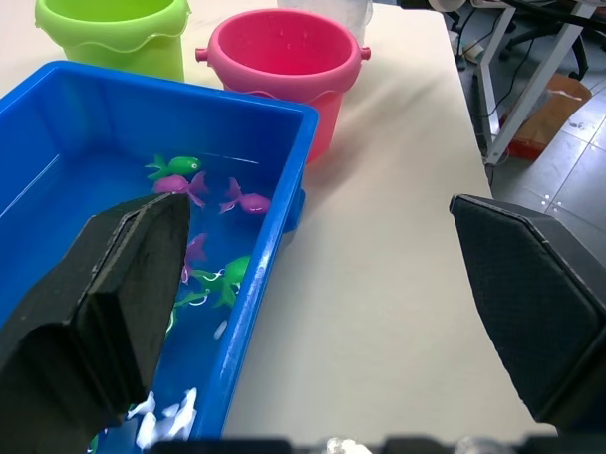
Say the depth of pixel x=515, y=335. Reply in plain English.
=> The camera is separated from pixel x=515, y=335 by 7.5 centimeters.
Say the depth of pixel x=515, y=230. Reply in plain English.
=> The camera is separated from pixel x=515, y=230 by 7.5 centimeters.
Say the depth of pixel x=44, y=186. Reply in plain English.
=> The camera is separated from pixel x=44, y=186 by 27.0 centimeters.
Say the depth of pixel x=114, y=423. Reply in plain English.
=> The camera is separated from pixel x=114, y=423 by 6.9 centimeters.
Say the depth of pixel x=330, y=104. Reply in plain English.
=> The camera is separated from pixel x=330, y=104 by 30.2 centimeters.
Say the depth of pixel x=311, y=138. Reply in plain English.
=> The camera is separated from pixel x=311, y=138 by 25.0 centimeters.
